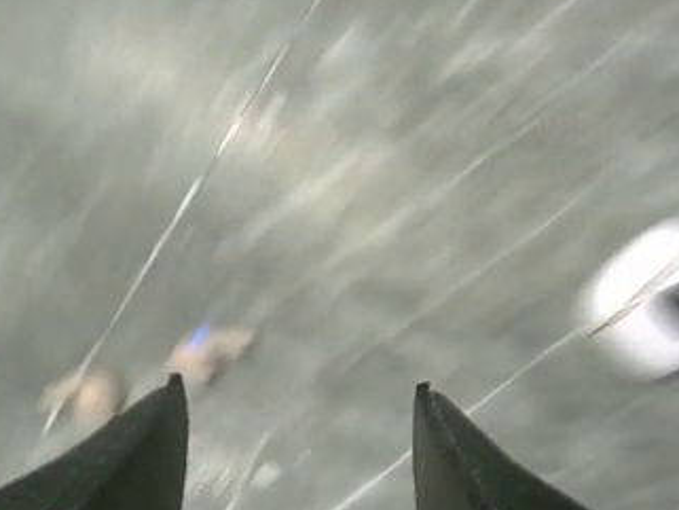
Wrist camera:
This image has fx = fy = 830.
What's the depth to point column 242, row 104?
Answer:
0.332 m
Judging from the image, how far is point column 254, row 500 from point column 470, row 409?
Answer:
0.089 m
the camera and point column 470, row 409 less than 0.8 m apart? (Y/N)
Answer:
Y
